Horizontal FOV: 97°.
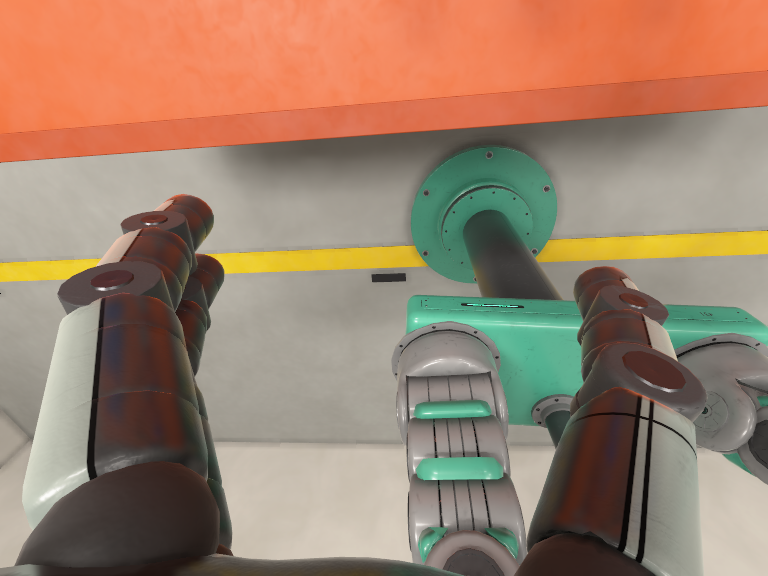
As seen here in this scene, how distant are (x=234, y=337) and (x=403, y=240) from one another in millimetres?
1017

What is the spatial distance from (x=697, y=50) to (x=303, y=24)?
47.6 centimetres

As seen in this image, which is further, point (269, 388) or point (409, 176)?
point (269, 388)

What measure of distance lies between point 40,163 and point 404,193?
142.4cm

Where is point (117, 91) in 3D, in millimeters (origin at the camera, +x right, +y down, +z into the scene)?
(-370, -272, 476)

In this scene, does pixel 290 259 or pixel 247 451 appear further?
pixel 247 451

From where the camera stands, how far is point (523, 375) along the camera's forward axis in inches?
23.38

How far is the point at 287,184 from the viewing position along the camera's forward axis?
1.318 meters

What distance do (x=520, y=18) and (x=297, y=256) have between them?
3.958 ft

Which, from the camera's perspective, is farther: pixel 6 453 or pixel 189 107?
pixel 6 453

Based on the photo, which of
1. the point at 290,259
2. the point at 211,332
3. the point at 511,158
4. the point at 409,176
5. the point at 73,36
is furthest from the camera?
the point at 211,332

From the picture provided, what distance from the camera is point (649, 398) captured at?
0.068 meters

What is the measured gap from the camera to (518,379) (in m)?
0.600

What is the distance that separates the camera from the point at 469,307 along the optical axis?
56.5 cm

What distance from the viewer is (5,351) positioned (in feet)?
6.308

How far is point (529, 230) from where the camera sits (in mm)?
1207

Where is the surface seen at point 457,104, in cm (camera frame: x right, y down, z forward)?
(9.8, -24.4, 45.5)

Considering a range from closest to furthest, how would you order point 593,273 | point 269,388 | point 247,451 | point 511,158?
point 593,273
point 511,158
point 269,388
point 247,451

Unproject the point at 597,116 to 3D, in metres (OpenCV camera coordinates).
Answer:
(0.281, -0.226, 0.452)

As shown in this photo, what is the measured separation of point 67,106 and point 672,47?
802mm

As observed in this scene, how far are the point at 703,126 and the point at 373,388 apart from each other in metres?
1.725

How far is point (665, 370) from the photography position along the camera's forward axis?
75mm

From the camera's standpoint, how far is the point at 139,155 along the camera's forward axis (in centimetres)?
129.7
